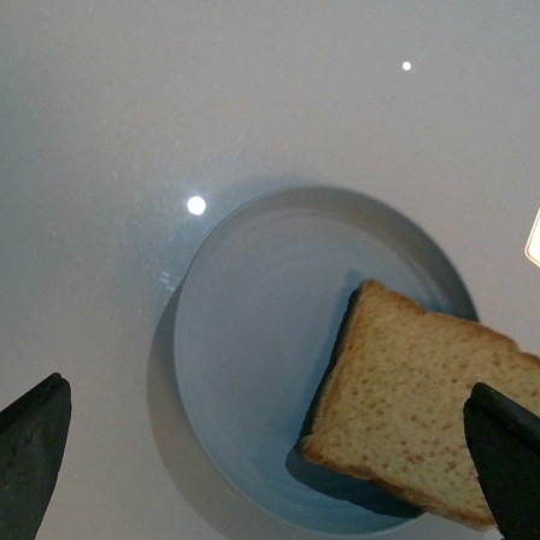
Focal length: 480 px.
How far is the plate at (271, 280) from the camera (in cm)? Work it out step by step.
Physical size ≈ 19.6 cm
Edges: (270, 512), (358, 192)
Apparent size = √((358 − 270)² + (512 − 192)²) = 332 px
Depth = focal length × physical size ÷ apparent size = 480 × 19.6 ÷ 332 = 28.3 cm
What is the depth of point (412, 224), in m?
0.310
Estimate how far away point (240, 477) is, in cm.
25.7
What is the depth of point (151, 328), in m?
0.277
